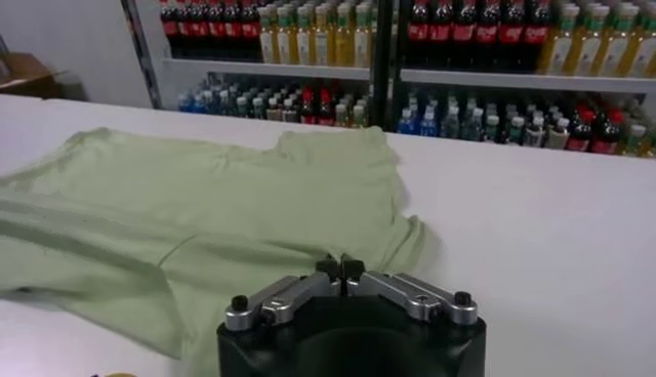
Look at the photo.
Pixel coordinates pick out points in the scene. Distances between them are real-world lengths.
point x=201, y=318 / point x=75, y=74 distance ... 294 cm
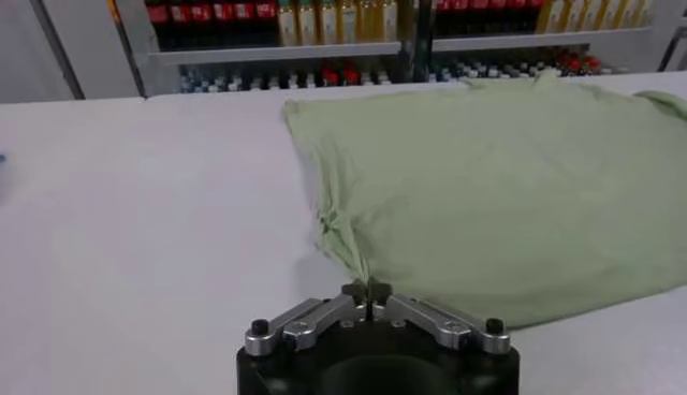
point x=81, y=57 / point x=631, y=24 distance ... 249 cm
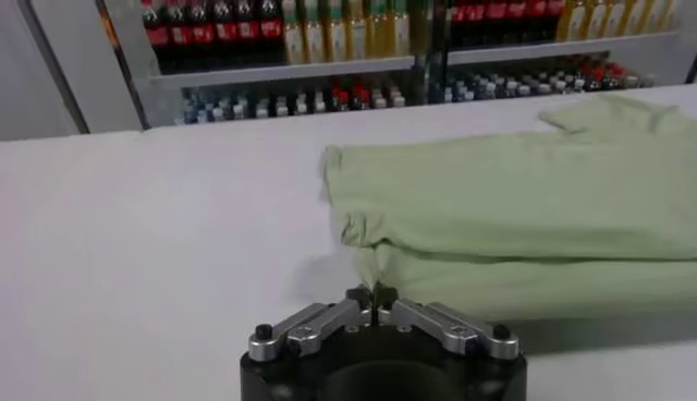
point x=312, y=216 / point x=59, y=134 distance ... 217 cm
